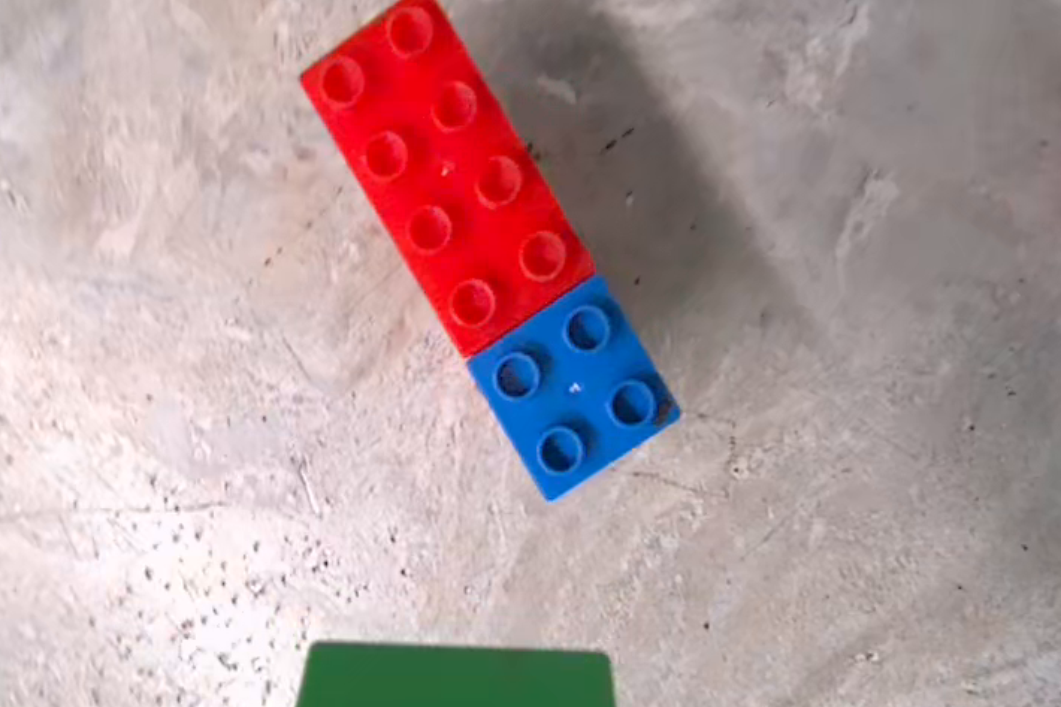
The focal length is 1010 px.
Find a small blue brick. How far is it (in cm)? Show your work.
Location: (573, 390)
Edge pixels: (531, 318), (615, 459)
Apparent span = sqrt((615 - 531)^2 + (459 - 318)^2) = 164 px
True span: about 3.2 cm
Depth = focal length * true span / apparent span = 1010 * 3.2 / 164 = 19.7 cm
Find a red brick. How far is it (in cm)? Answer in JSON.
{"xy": [441, 174], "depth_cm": 20.5}
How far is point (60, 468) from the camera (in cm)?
27.6
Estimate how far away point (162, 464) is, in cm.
27.3
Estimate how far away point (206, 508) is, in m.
0.273
